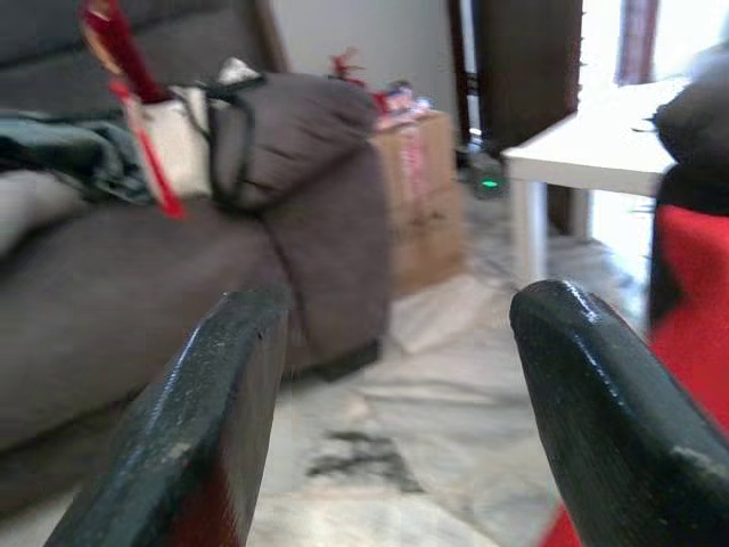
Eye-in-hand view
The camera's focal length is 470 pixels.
From the viewpoint of this photo, the spot at pixel (571, 39) is 1.02 meters away.
The straight-line distance between the spot at pixel (98, 194) and the spot at pixel (306, 499) is 0.67 meters.
The distance between the lens and the spot at pixel (68, 179) is 0.80 meters.
The spot at pixel (332, 429) lies at roughly 0.88 meters from the camera.
The front-to-back separation from the spot at pixel (601, 348) back to the spot at pixel (376, 227) is 0.78 meters.
The camera is separated from the spot at pixel (98, 194) by 0.85 meters.
